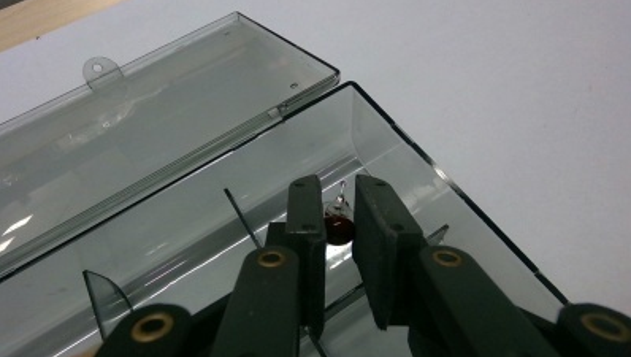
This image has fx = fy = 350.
Along the camera's viewing axis, pixel column 348, row 18 is 220 mm out.
The picture puts pixel column 56, row 35 at a depth of 234 mm.
Pixel column 348, row 18 and pixel column 601, row 157 sit about 157 mm from each other.
Out of pixel column 97, row 289 and pixel column 40, row 95, closest to the camera is pixel column 97, row 289.
The distance between the lens and pixel column 628, row 137 is 166 mm.
The camera is separated from pixel column 601, row 157 by 162 mm.
